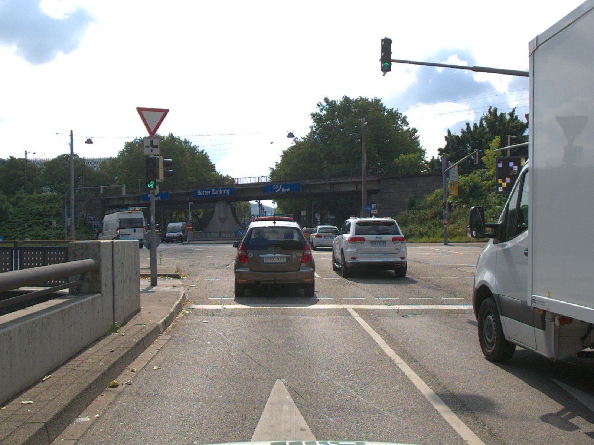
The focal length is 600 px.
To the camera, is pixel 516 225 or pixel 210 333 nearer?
pixel 516 225

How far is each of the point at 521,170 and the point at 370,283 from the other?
9.53 meters

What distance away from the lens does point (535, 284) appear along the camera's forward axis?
17.8ft

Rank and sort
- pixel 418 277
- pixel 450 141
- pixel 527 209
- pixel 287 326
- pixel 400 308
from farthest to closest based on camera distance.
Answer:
pixel 450 141 → pixel 418 277 → pixel 400 308 → pixel 287 326 → pixel 527 209

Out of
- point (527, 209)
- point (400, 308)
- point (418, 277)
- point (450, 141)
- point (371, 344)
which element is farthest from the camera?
point (450, 141)

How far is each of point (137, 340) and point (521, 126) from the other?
467 cm

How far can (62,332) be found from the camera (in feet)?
18.7

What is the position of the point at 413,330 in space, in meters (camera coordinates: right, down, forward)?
(1.63, 1.45, 8.45)

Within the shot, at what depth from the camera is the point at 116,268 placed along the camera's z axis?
800cm

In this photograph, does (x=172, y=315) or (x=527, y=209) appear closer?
(x=527, y=209)

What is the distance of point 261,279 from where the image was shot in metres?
13.5

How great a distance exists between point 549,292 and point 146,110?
1309 cm

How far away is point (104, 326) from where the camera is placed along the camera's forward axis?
7149 millimetres

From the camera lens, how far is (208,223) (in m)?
76.3

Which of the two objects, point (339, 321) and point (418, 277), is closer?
point (339, 321)

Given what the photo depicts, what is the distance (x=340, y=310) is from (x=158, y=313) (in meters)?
3.33

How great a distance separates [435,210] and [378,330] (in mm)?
46973

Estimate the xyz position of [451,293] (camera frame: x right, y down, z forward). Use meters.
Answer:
(3.28, 1.44, 12.81)

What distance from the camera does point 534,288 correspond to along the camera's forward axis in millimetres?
5433

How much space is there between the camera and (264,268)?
42.5ft

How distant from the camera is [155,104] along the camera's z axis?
54.4 ft

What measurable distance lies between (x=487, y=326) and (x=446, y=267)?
13.6 metres

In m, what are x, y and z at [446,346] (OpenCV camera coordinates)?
(1.86, 1.46, 7.47)
